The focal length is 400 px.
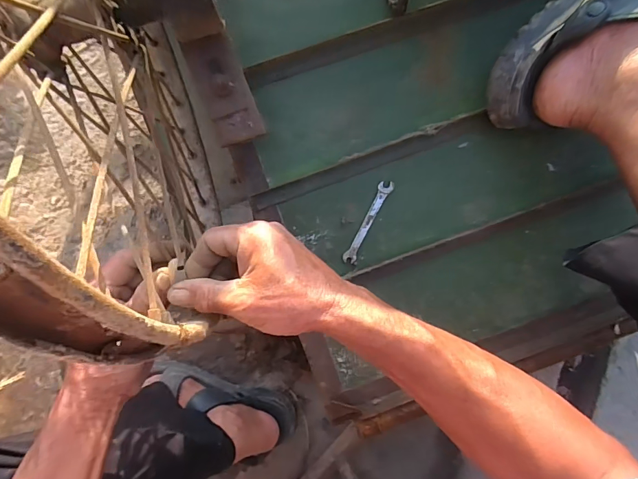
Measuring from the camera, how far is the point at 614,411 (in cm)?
75.0

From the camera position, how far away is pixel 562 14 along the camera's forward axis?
0.35 meters

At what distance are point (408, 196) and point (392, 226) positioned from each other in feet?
0.13

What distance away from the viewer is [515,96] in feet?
1.23

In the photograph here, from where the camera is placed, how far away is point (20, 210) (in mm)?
776

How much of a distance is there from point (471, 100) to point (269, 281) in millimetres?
320

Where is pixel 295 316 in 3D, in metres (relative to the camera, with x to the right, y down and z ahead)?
(-0.017, 0.056, 0.289)

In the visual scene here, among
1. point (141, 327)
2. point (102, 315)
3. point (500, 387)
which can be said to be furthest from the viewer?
point (500, 387)

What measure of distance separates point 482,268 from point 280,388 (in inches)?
17.84

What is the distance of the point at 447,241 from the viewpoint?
45.5cm

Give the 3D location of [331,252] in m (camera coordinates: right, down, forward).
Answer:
(0.015, 0.015, 0.459)

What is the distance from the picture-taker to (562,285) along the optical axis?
0.48m

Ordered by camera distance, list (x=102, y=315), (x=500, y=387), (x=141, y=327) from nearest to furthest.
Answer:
1. (x=102, y=315)
2. (x=141, y=327)
3. (x=500, y=387)

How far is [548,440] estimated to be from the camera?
26.5 cm

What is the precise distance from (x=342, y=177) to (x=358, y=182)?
0.062 feet

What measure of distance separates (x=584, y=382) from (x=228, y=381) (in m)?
0.70

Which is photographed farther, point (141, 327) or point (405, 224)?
point (405, 224)

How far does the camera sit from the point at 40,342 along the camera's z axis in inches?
7.21

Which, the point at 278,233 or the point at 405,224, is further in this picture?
the point at 405,224

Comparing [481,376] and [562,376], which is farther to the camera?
[562,376]

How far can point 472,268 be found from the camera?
45.9cm

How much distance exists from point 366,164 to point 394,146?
37 mm

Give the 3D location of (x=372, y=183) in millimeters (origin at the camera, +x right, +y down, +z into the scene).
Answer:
(62, -64, 449)
